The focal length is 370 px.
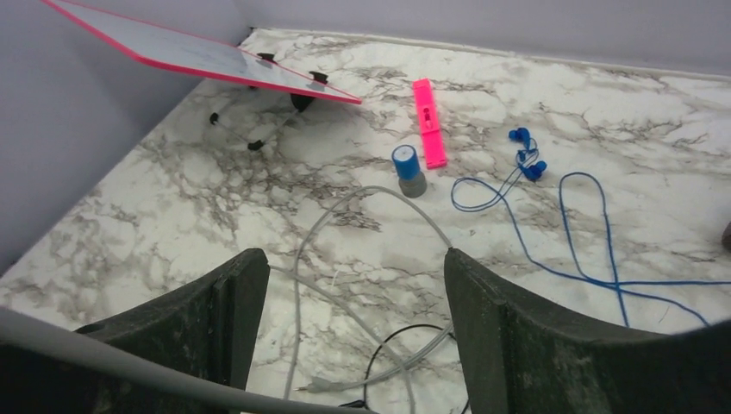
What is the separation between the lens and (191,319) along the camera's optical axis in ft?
0.282

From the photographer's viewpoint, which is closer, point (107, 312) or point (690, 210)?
point (690, 210)

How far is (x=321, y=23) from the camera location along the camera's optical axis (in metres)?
0.739

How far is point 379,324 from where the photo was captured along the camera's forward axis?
38.0cm

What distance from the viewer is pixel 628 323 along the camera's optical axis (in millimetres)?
314

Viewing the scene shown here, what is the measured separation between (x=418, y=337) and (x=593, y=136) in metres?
0.303

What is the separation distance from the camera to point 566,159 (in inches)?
16.54

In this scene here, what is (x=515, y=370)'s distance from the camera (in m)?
0.077

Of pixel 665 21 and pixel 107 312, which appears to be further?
pixel 107 312

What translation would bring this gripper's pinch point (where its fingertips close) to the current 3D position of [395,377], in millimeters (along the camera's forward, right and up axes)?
(199, 31, -138)

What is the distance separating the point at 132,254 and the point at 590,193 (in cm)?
60.6

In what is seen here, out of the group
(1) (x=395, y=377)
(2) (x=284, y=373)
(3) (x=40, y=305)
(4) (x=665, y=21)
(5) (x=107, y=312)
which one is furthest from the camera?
(3) (x=40, y=305)

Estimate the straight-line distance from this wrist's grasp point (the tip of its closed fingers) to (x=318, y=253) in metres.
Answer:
0.307

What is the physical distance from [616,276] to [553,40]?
1.118 ft

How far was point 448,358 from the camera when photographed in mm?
343

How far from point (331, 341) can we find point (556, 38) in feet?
1.599

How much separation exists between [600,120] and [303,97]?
0.423 meters

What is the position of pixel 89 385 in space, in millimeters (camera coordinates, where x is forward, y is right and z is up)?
(55, -42, -27)

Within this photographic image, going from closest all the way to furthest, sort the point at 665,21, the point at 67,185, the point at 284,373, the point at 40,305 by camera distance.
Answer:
the point at 284,373 → the point at 665,21 → the point at 40,305 → the point at 67,185

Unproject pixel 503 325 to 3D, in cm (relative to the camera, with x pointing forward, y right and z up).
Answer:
(8.3, 3.0, -2.6)

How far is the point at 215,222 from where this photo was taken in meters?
0.532

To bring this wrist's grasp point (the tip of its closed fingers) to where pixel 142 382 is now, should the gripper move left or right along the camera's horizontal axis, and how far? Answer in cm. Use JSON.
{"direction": "left", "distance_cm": 3.6}

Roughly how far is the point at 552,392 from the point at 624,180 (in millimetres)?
407

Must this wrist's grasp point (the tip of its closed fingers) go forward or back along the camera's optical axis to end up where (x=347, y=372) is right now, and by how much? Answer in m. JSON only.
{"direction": "forward", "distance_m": 0.214}

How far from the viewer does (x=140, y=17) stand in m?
0.688

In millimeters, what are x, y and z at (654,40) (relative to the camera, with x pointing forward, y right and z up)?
(441, 343, 201)

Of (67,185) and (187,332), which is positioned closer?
(187,332)
